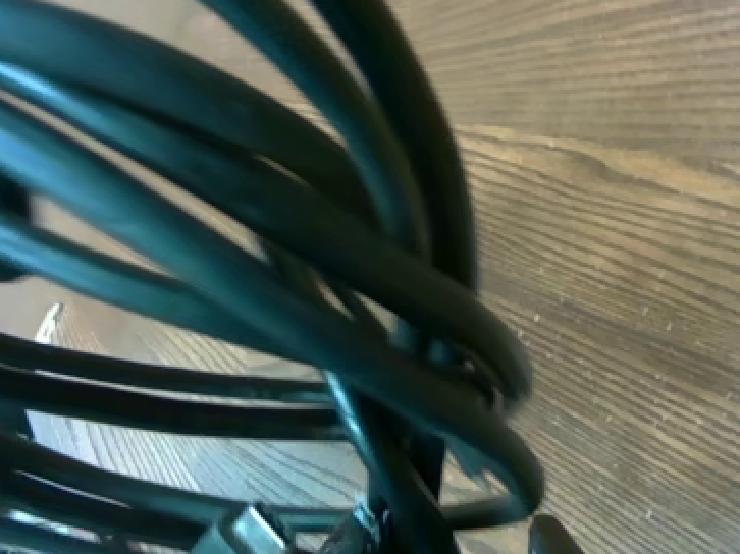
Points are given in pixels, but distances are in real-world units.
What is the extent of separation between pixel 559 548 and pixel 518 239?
0.250 metres

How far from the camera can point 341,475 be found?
36.3 centimetres

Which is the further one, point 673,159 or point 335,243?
point 673,159

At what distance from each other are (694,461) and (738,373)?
35 millimetres

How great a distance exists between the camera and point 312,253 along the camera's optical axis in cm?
6.8

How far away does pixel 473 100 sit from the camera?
37.8 centimetres

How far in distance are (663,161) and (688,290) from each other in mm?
60

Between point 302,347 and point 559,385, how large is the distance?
221mm

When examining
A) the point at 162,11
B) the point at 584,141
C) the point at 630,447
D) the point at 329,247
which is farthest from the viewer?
the point at 162,11

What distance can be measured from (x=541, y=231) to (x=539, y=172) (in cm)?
3.3

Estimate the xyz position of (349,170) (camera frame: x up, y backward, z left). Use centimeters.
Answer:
(1.1, -7.1, 0.2)

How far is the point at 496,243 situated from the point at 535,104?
0.252ft

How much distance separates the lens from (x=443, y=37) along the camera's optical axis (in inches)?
16.58

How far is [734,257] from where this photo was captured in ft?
0.747

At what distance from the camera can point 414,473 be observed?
8.7cm

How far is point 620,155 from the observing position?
0.283 metres

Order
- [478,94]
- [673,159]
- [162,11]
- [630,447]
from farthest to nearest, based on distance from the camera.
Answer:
[162,11] > [478,94] > [673,159] > [630,447]

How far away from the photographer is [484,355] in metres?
0.079

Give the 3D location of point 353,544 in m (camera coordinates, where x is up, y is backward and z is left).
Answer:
(-0.032, -0.079, 0.002)

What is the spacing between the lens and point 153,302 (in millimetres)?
68

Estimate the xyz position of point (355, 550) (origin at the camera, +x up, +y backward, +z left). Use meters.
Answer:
(-0.032, -0.078, 0.002)

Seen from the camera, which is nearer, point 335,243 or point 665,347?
point 335,243

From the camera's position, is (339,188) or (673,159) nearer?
(339,188)
